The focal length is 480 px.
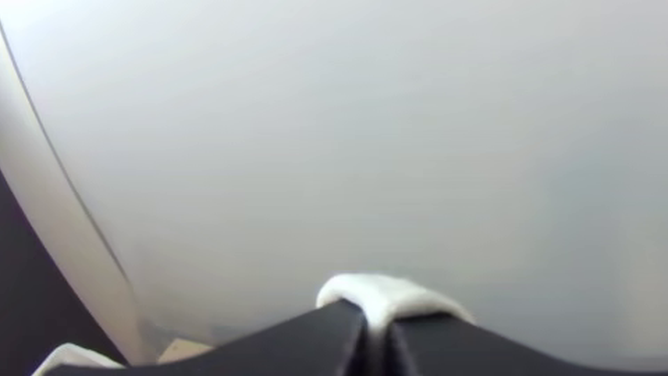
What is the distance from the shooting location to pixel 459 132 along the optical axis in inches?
22.24

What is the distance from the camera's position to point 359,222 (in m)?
0.720

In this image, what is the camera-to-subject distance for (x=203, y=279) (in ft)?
3.383

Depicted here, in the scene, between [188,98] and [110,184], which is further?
[110,184]

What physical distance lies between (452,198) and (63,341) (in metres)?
1.665

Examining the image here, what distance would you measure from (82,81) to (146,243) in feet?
1.339

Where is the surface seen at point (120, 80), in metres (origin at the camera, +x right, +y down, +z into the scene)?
(-0.397, -0.195, 0.805)

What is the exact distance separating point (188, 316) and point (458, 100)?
0.942m

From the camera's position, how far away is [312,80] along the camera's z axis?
619mm

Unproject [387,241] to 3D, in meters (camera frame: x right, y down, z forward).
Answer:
(0.080, 0.081, 0.716)

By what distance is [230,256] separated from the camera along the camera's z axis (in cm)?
93.0

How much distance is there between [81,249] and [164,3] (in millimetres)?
983

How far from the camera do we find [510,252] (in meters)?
0.625

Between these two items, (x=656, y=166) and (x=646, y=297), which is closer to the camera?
(x=656, y=166)

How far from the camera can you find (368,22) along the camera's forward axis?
53.8 centimetres

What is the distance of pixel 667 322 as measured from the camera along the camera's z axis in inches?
22.05

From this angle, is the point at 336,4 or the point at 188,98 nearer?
the point at 336,4
